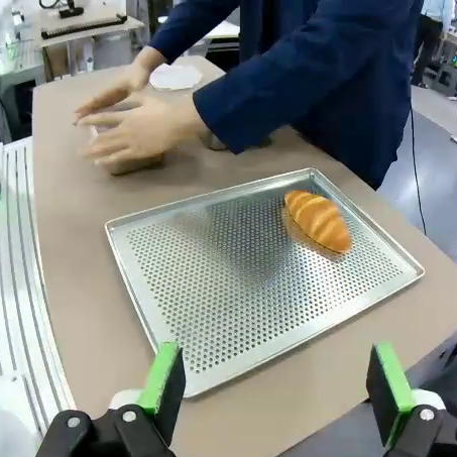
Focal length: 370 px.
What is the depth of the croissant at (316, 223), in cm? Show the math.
Real span ≈ 6.5 cm
Edge pixels: (305, 234), (335, 205)
Span in the image = √((335 − 305)² + (234 − 205)²) = 42 px
Depth = focal length × real span ÷ span in the image = 370 × 6.5 ÷ 42 = 57.3 cm
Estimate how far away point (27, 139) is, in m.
0.93
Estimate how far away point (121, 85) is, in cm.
65.7
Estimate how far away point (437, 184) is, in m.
2.50
